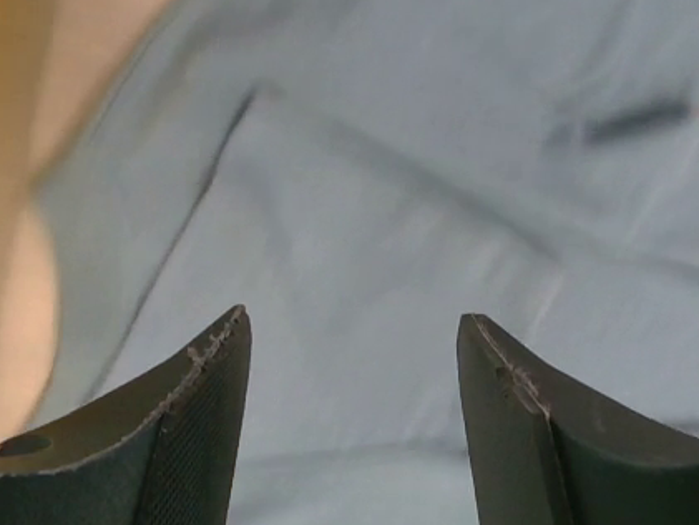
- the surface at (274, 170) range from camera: 29cm
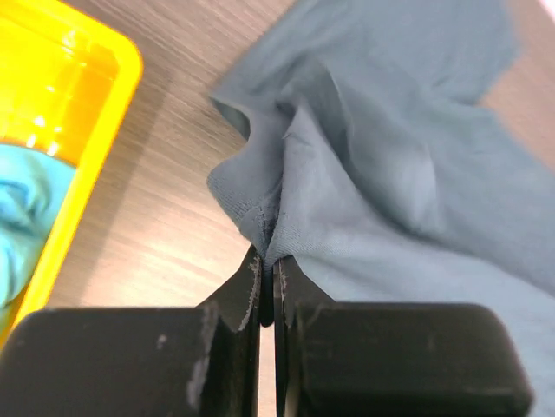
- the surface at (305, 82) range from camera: 32cm
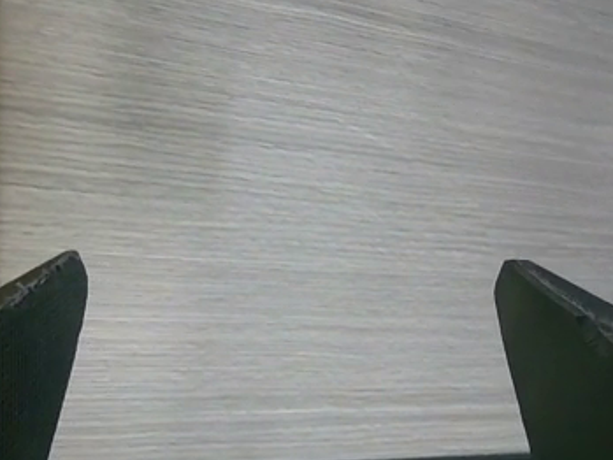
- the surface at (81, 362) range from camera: 31cm
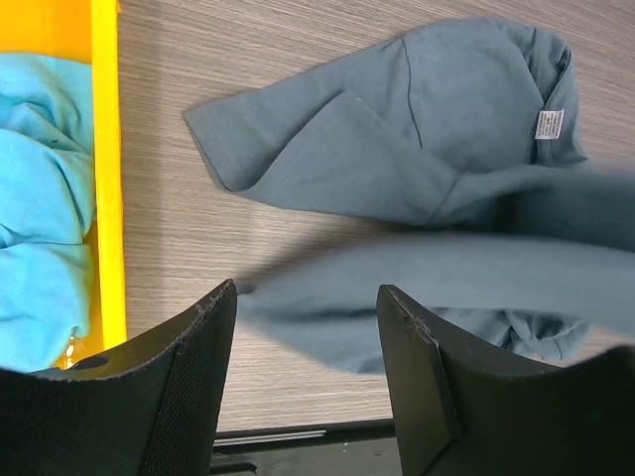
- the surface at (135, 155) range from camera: 27cm
